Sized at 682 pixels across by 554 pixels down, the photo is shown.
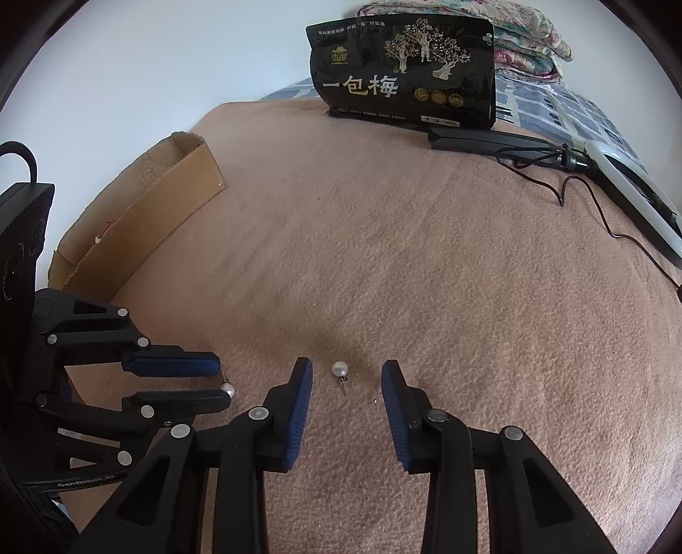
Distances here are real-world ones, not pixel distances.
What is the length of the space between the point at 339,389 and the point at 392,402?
0.143 feet

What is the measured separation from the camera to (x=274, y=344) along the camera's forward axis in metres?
0.150

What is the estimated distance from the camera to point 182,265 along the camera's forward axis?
202mm

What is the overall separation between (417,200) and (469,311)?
0.334 ft

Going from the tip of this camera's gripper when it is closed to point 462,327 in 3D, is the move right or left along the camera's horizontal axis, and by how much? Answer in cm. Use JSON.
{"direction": "right", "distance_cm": 6.6}

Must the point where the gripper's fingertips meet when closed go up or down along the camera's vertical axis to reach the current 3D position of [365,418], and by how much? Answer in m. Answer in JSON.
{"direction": "down", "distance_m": 0.025}

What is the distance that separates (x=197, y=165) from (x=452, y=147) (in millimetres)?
262

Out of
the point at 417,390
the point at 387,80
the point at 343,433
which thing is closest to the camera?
the point at 417,390

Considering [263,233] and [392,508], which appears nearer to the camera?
[392,508]

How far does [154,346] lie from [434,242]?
190mm

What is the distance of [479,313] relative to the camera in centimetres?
13.9

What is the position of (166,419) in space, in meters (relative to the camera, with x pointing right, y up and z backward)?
(-0.086, -0.061, -0.097)

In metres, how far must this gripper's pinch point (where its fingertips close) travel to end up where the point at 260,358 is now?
0.052

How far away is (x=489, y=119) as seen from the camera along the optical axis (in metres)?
0.200

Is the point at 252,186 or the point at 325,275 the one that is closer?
the point at 325,275

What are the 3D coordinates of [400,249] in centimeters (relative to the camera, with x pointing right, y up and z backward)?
(3.8, 3.1, -17.2)

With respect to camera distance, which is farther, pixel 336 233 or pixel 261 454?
pixel 336 233

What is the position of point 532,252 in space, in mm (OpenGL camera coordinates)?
(139, 32, -154)

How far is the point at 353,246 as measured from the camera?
0.179 meters

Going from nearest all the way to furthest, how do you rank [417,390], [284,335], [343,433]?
[417,390] < [343,433] < [284,335]

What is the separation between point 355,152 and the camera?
9.75 inches

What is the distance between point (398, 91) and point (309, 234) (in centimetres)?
21.0

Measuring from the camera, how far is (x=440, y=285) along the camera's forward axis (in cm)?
15.3

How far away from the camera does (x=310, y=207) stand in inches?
8.19

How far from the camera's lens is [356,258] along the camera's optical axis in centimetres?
17.2

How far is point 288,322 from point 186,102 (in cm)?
59.3

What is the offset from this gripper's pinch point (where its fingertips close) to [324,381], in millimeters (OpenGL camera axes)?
(-11, -9, -5)
